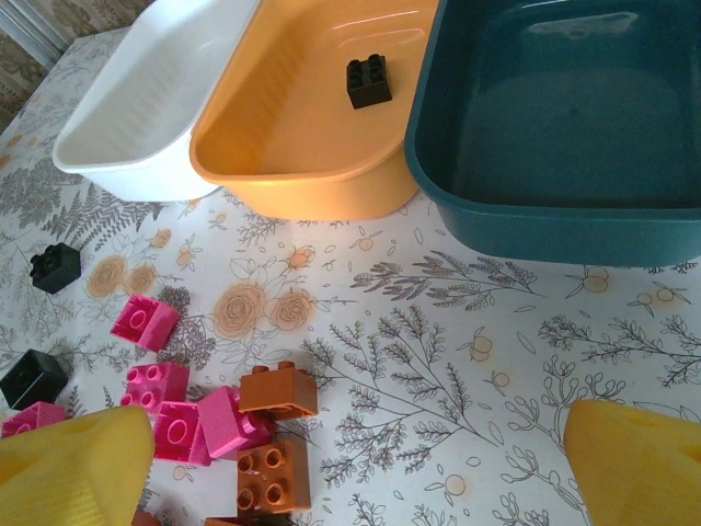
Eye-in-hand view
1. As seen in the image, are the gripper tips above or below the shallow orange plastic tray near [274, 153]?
Below
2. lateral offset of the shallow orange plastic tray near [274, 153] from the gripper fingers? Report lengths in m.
0.064m left
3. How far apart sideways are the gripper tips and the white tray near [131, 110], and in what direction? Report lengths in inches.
8.7in left
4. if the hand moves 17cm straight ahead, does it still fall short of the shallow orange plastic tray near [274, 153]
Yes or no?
Yes
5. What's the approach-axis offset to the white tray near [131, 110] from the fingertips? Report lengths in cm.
38.5cm
